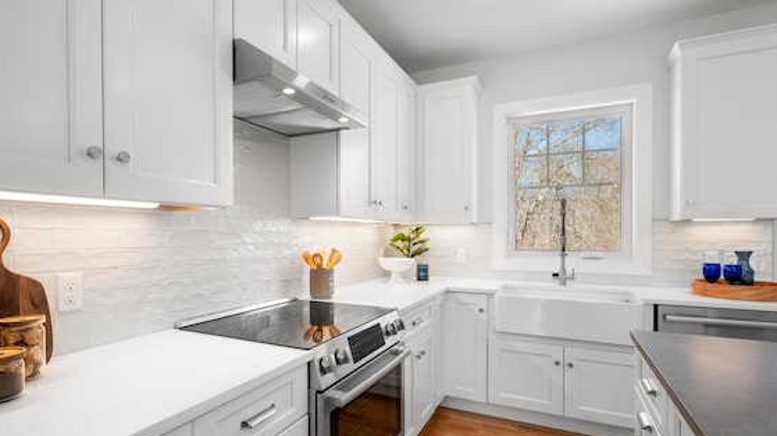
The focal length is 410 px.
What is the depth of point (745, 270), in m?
2.42
